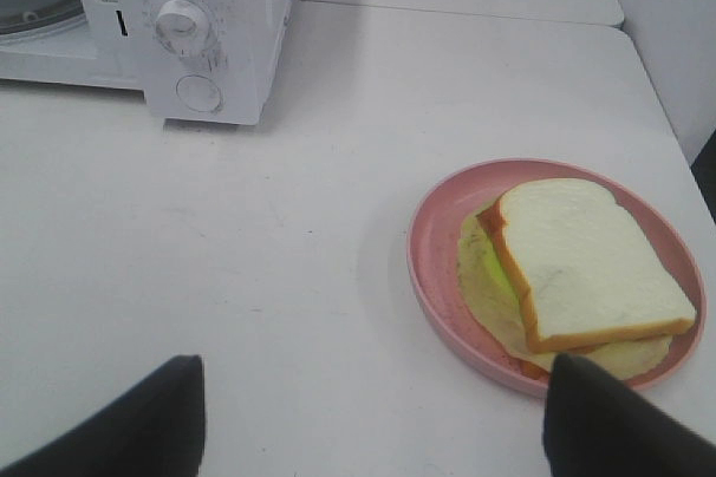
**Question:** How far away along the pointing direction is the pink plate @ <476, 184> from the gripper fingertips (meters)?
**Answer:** About 0.362 m

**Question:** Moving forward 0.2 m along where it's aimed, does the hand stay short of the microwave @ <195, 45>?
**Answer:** Yes

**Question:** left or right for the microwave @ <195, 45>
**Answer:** Left

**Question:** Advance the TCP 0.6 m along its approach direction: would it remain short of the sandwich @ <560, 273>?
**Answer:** No

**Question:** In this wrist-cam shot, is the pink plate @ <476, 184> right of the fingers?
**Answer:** Yes

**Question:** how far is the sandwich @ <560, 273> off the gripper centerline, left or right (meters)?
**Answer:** Right by 0.124 m

